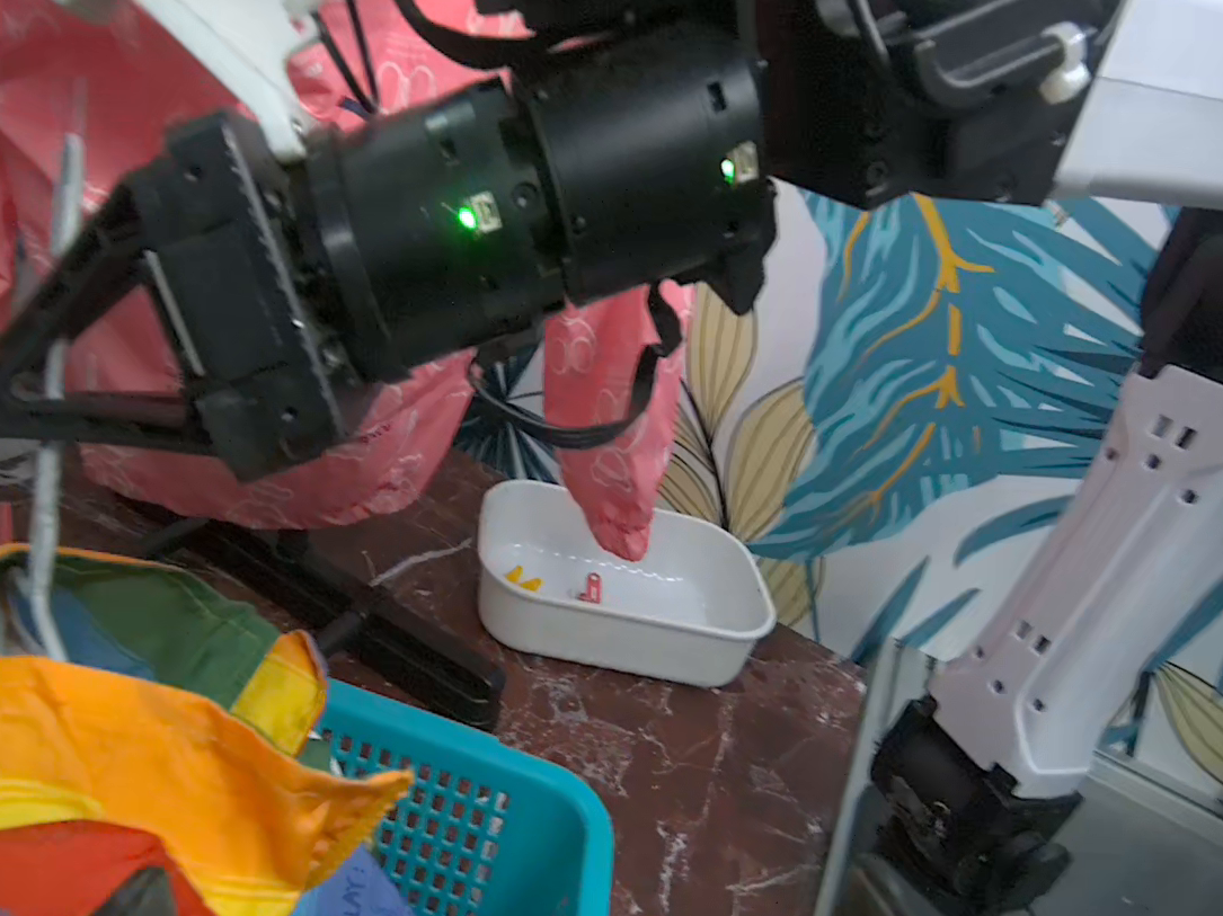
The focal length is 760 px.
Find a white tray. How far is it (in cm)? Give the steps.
Location: (676, 645)
Edge pixels: (479, 555), (774, 616)
Span in pixels = √((774 - 479)² + (616 - 555)²) = 301 px
True span ≈ 25.6 cm
Depth = focal length · true span / span in pixels = 760 · 25.6 / 301 = 64.6 cm
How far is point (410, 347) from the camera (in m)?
0.18
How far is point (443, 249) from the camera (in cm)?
16.6
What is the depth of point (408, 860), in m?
0.39
